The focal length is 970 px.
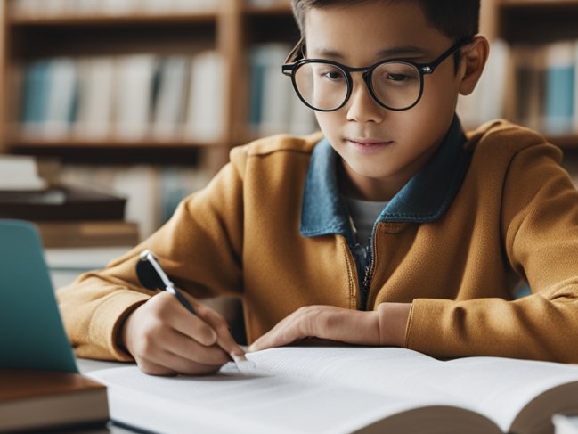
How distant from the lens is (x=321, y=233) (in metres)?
1.20

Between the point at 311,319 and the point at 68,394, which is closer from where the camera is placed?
the point at 68,394

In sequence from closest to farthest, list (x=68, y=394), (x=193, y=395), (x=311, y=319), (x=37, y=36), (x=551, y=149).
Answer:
(x=68, y=394) → (x=193, y=395) → (x=311, y=319) → (x=551, y=149) → (x=37, y=36)

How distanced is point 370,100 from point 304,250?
24 centimetres

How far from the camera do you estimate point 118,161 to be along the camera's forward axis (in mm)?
3307

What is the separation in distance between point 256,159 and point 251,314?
0.21 metres

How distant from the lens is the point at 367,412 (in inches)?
21.5

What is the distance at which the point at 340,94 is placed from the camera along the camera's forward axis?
43.7 inches

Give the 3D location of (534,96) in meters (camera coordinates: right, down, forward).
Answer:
(0.69, -0.34, 2.67)

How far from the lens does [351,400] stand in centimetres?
59

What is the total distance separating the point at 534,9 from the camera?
282cm

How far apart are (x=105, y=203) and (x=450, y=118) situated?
0.57 m

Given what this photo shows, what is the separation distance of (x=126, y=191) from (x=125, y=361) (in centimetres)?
219

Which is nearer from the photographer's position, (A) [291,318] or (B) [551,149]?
(A) [291,318]

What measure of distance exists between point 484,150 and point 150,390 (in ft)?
2.17

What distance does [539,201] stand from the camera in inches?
43.6

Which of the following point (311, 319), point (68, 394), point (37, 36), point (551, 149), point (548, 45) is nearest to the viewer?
point (68, 394)

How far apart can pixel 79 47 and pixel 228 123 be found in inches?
30.4

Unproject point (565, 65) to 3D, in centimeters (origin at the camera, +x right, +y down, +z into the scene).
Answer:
(77, -42, 262)

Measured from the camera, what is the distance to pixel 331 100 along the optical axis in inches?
44.2

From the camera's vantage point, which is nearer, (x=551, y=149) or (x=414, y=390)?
(x=414, y=390)

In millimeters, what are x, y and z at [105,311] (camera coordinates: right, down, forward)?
(-173, 89, 930)

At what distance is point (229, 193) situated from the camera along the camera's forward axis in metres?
1.29
